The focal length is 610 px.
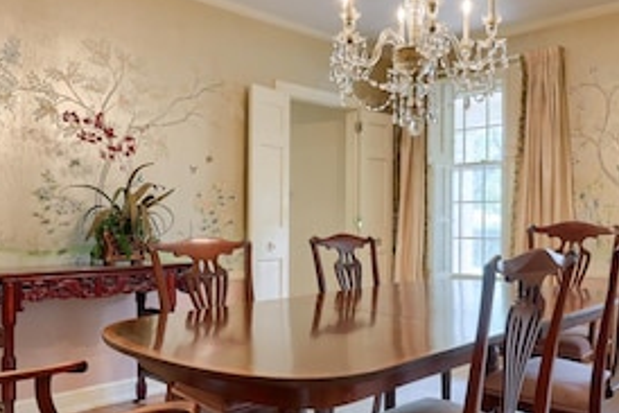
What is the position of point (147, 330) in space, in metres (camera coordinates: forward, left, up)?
(1.93, 0.48, -0.38)

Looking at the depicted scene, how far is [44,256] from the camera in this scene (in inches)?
140

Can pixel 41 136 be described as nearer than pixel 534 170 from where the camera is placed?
Yes

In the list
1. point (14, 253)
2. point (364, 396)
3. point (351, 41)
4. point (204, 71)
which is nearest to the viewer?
point (364, 396)

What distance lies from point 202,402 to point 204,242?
65 cm

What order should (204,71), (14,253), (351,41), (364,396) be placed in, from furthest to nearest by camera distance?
1. (204,71)
2. (14,253)
3. (351,41)
4. (364,396)

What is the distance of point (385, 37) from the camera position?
2.48m

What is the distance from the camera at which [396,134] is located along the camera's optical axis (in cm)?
545

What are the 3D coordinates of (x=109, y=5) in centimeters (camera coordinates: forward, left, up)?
(381, 115, 119)

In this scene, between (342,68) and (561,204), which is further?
(561,204)

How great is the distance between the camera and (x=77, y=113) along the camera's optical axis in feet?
12.1

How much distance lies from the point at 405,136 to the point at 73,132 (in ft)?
9.08

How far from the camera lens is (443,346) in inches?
63.2

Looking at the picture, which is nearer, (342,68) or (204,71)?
(342,68)

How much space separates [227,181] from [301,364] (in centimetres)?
296

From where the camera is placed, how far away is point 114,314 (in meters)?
3.84

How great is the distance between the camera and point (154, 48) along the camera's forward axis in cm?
399

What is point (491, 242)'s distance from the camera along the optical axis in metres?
4.87

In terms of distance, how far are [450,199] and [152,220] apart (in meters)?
2.52

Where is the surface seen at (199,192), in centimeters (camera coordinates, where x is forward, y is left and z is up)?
(419, 70, 9)

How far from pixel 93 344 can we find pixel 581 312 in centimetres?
278

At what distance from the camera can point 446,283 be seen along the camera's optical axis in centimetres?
306

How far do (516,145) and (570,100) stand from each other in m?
0.52
